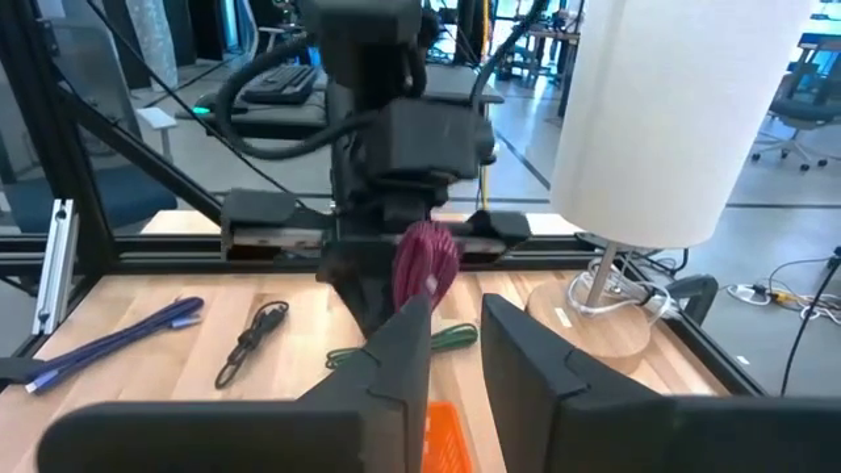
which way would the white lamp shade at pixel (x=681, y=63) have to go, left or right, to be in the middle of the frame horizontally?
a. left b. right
a

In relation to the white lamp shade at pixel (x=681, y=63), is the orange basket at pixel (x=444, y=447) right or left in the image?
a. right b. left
b

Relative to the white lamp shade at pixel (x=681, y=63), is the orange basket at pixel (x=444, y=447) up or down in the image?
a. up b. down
b

